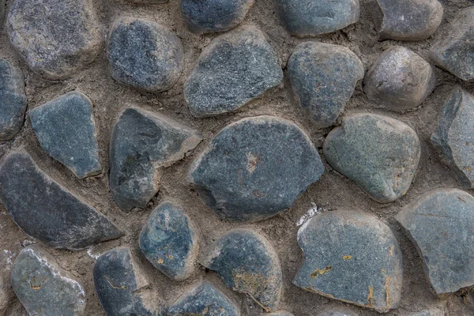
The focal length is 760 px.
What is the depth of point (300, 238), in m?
1.252
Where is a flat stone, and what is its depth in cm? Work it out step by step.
Location: (256, 169)
Edge pixels: (197, 189), (314, 148)
Apparent size = √((314 − 197)² + (189 − 148)²) = 124 px
Physical size ≈ 20.0 cm
Distance = focal length × physical size / apparent size = 760 × 20.0 / 124 = 122.6 cm
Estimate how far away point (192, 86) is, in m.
1.235
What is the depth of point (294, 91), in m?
1.242
